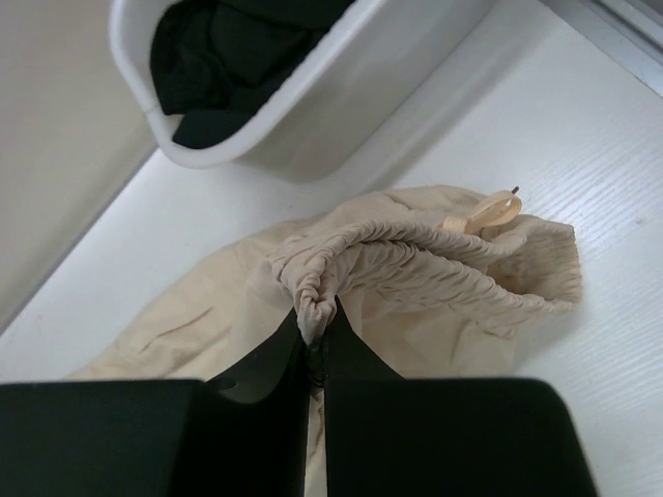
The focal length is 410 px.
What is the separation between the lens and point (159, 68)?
393 millimetres

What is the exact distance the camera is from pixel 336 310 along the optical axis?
0.404ft

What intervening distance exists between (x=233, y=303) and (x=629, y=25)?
0.421m

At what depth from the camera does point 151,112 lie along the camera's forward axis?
353 millimetres

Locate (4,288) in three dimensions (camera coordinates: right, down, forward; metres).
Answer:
(-0.580, 0.064, 0.710)

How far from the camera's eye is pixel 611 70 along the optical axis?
0.304 metres

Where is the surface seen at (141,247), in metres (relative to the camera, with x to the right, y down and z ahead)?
(-0.268, -0.006, 0.566)

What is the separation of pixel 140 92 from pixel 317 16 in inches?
7.02

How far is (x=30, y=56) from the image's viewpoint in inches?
17.29

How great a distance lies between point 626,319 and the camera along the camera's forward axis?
276 millimetres

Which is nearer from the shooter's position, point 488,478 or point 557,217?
point 488,478

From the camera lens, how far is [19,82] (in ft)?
1.492

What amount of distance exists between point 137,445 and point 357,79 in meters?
0.315

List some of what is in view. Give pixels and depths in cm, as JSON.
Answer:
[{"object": "elastic waistband", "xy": [414, 260], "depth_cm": 17.0}]

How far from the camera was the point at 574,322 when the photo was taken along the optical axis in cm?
29.1

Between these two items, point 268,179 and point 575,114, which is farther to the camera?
point 268,179

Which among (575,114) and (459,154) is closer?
(575,114)

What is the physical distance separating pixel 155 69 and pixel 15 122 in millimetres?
236
